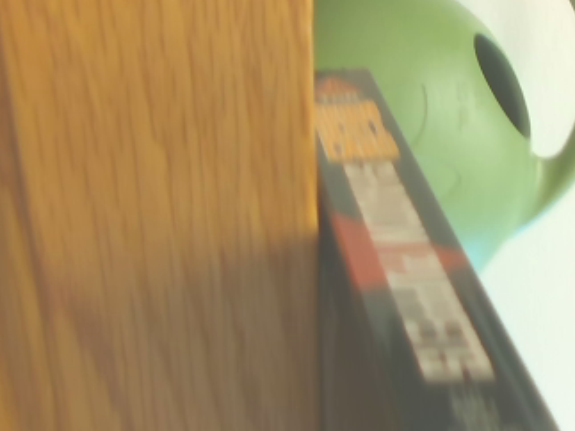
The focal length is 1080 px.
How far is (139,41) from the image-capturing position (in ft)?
0.582

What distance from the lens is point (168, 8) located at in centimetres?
17.5

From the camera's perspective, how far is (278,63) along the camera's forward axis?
18.1 centimetres

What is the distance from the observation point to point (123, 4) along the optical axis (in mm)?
174

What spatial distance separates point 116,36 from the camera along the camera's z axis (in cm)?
17.7
